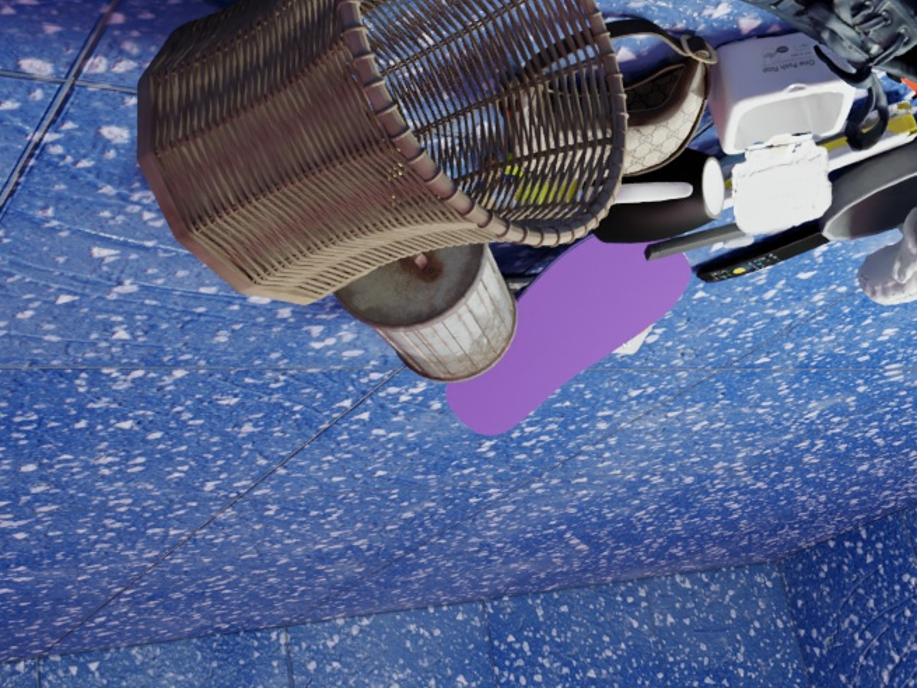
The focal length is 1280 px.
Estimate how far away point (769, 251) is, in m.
1.383
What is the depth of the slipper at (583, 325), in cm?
125.7
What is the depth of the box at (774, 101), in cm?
104.8
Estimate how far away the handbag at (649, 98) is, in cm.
96.2
